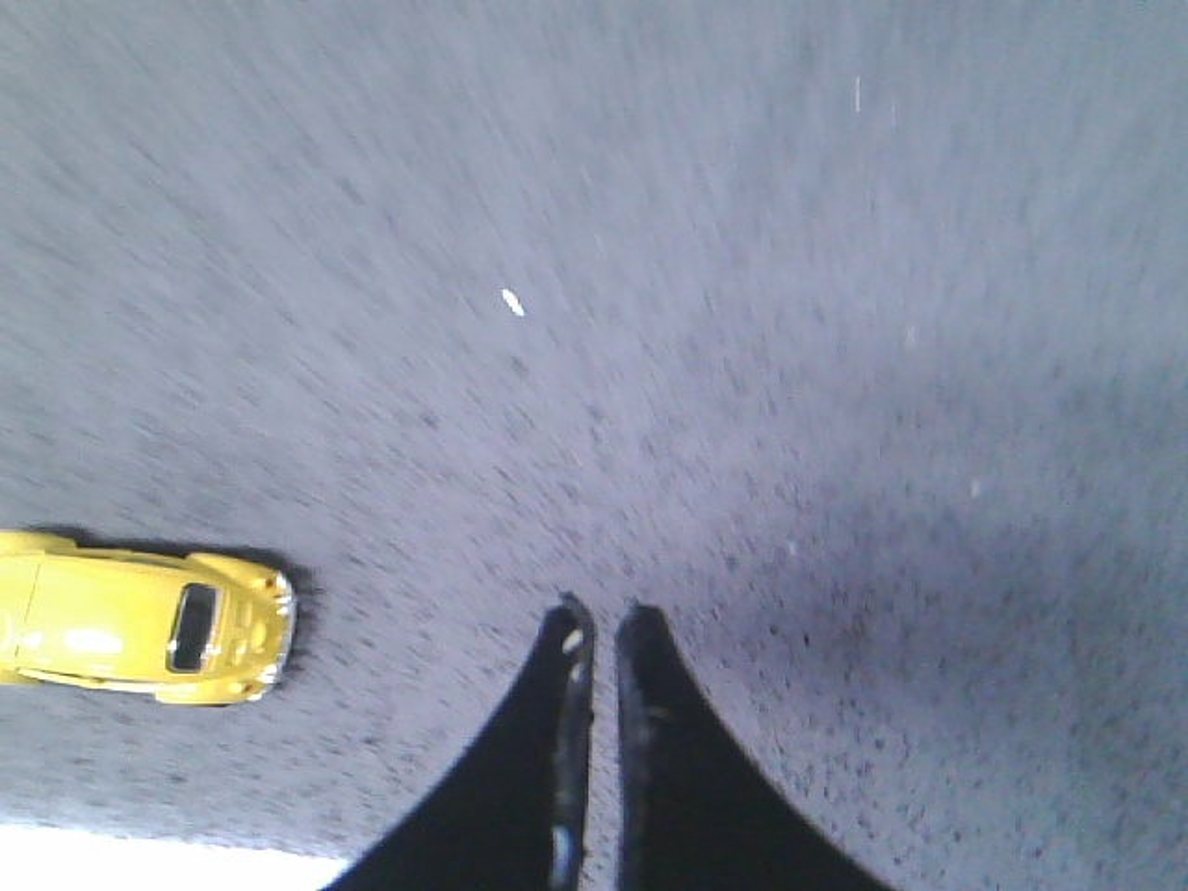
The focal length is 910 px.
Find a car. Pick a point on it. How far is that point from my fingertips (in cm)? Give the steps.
Where the fingertips would meet: pixel (606, 672), depth ≈ 11.7 cm
Car: pixel (192, 630), depth ≈ 27.8 cm
Forward = object depth - fingertip depth = 27.8 - 11.7 = 16.1 cm
Right of the fingertips ≈ -12.5 cm
Down from the fingertips ≈ 3.0 cm
Total distance = sqrt(forward^2 + right^2 + down^2) = sqrt(16.1^2 + (-12.5)^2 + 3.0^2) = 20.6 cm
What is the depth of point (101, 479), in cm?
32.3
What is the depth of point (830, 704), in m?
0.308
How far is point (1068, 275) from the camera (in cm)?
35.1
